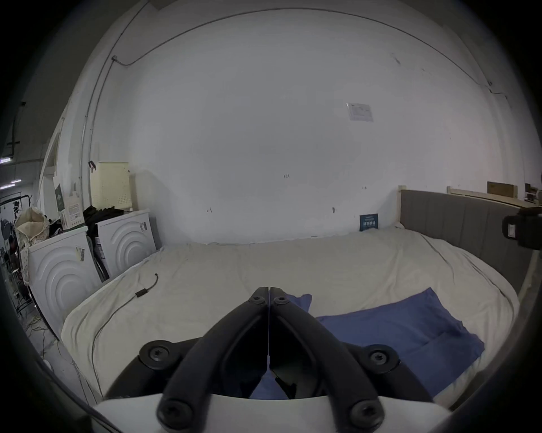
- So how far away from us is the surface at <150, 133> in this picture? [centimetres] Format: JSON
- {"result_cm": 116.0}
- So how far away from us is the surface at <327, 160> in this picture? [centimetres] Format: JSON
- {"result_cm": 110.3}
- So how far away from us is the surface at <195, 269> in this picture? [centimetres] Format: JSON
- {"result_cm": 76.1}
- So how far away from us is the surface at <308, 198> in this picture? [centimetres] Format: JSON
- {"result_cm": 116.6}
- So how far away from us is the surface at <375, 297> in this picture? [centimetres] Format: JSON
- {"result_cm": 41.9}
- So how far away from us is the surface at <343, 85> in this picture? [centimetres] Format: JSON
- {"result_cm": 95.1}
